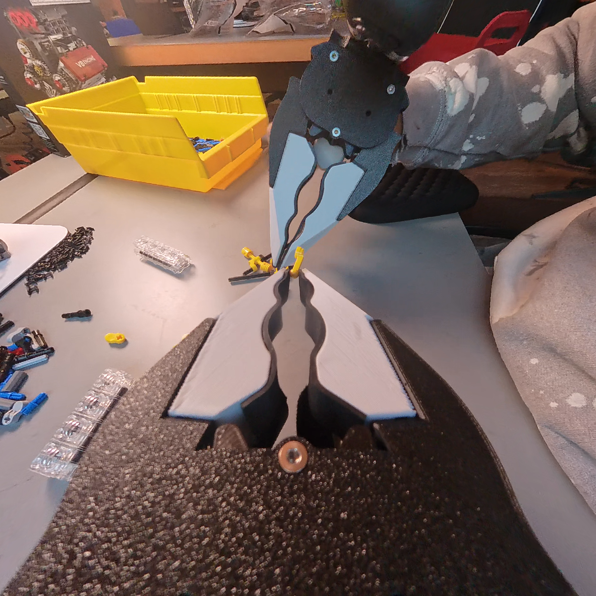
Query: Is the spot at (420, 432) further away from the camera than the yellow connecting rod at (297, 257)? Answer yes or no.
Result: No
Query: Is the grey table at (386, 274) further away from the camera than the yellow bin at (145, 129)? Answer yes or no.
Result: No
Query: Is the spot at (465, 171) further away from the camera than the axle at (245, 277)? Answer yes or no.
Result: Yes
